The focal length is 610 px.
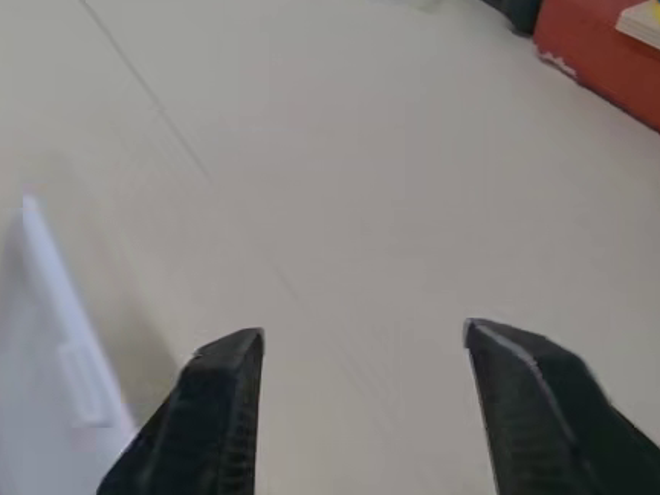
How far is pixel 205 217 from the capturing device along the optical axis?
0.342 meters

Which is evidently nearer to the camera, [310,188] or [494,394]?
[494,394]

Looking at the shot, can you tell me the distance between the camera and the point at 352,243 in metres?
0.332

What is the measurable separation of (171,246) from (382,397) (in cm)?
14.1

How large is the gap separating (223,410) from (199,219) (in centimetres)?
28.1

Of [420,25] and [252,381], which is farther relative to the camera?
[420,25]

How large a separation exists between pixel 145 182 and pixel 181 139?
4.7 cm

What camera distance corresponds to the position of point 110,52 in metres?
0.469

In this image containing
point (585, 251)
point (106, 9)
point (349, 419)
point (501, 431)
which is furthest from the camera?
point (106, 9)

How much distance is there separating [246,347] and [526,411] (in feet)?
0.126

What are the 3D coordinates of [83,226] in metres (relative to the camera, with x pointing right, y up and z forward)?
(-0.138, 0.011, 0.333)

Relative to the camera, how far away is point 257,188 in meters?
0.362

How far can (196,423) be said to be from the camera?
0.220 ft

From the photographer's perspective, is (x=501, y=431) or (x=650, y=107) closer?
(x=501, y=431)

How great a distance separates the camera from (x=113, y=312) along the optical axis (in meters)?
0.291

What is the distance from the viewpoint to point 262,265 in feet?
1.041

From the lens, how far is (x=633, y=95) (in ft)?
1.416

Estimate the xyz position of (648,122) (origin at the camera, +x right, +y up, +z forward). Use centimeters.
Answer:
(22.2, 8.6, 43.1)

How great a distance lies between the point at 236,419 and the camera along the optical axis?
0.071 meters

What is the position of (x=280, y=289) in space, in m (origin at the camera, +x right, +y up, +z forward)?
(-0.025, -0.022, 0.307)

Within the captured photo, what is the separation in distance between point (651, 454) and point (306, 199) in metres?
0.301

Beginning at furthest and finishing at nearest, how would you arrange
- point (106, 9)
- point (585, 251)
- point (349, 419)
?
point (106, 9)
point (585, 251)
point (349, 419)

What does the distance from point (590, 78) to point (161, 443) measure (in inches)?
18.44
